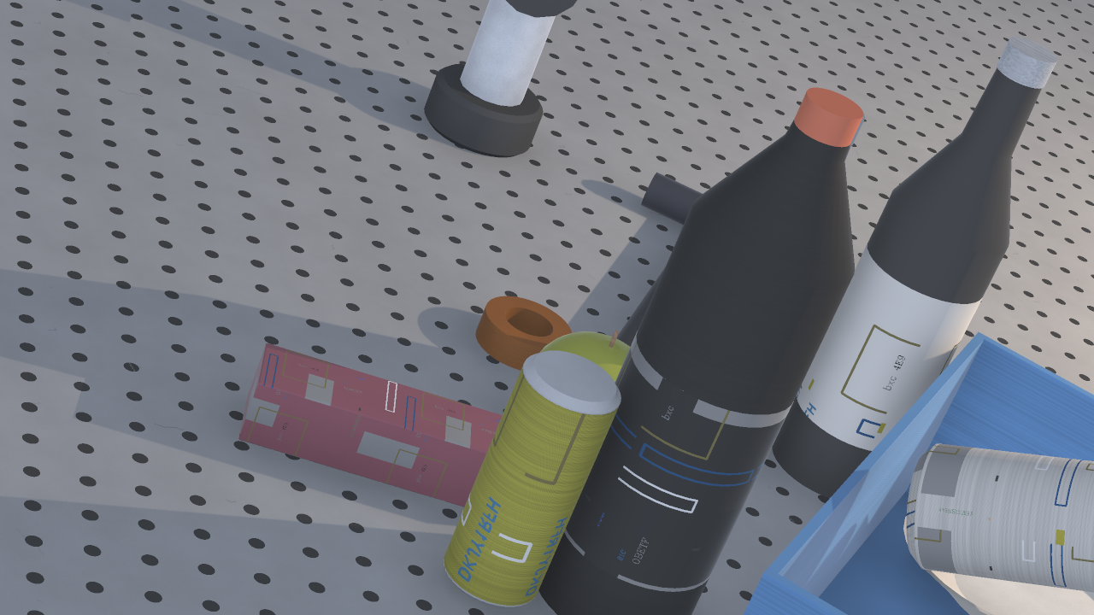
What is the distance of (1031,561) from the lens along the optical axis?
49.78 inches

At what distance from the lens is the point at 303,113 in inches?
67.90

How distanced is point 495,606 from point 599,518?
74 millimetres

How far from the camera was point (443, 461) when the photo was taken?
4.435ft

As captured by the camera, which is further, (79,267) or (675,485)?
(79,267)

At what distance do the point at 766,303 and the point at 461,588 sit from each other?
0.752ft

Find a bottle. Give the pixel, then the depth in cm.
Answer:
[713, 373], 122.6 cm

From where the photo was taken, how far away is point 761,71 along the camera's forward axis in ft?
6.93

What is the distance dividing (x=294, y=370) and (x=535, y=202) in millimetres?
418

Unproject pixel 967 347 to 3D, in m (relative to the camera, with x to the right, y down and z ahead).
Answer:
(0.253, 0.024, 1.485)

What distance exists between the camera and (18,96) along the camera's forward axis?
5.235 feet

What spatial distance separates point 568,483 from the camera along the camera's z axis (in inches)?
49.54

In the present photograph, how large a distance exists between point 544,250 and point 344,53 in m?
0.27

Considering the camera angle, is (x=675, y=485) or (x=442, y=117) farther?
(x=442, y=117)

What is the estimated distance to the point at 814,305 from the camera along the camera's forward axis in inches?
47.77

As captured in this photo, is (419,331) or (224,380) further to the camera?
(419,331)

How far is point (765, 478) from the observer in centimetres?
151.3

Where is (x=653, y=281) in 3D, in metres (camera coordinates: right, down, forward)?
(0.073, -0.018, 1.692)

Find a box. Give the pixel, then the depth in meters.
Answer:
(367, 425), 1.341 meters
